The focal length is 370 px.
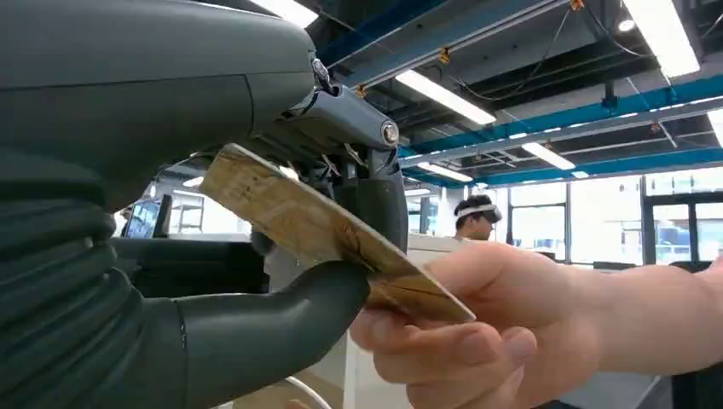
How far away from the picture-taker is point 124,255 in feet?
1.871

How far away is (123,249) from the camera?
58.1 centimetres

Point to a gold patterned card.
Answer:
(316, 231)

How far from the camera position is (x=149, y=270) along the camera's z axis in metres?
0.542
